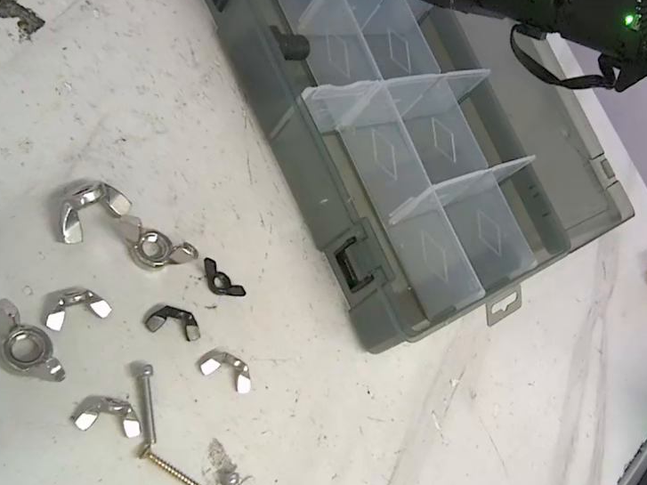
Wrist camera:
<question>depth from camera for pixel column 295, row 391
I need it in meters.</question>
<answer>The depth is 0.341 meters.</answer>
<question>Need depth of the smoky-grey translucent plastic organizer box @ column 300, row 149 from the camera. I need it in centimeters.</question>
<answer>Approximately 37.4 centimeters.</answer>
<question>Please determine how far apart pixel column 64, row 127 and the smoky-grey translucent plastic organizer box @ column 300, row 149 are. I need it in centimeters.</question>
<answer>The distance is about 12.5 centimeters.</answer>
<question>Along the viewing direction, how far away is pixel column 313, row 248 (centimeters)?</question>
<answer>About 38.8 centimeters.</answer>
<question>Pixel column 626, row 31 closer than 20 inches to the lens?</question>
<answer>Yes</answer>
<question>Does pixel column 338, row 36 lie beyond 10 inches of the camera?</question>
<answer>Yes</answer>
